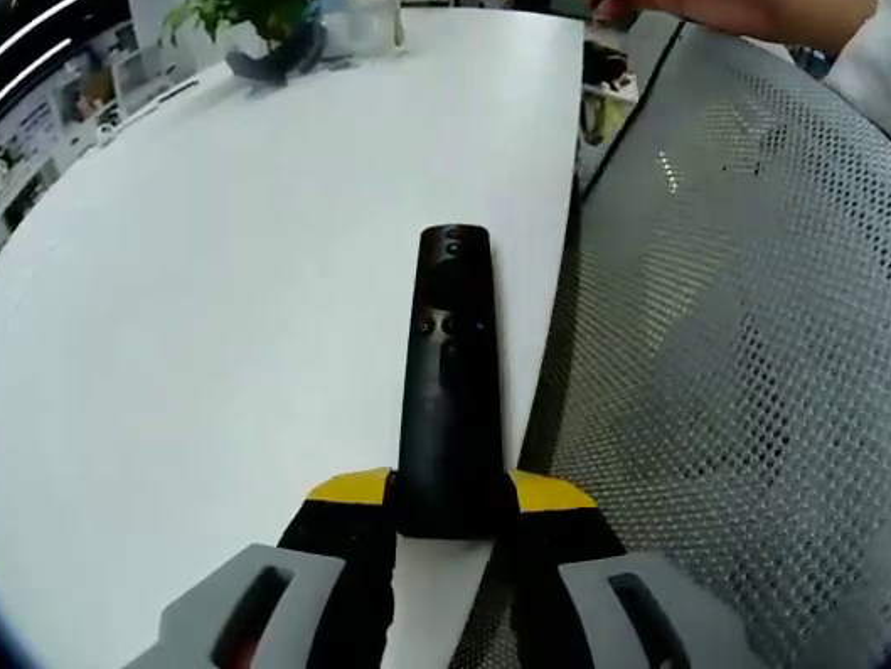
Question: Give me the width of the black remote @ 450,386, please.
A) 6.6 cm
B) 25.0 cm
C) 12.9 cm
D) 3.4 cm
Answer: D

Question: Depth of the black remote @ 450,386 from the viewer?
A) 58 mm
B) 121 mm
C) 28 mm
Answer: B

